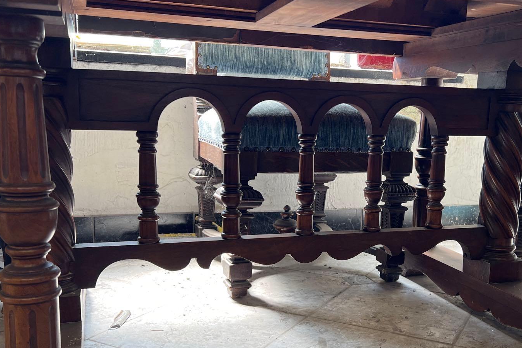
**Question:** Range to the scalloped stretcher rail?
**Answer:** Approximately 1.60 m

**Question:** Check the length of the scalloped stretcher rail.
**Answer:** Approximately 0.82 m

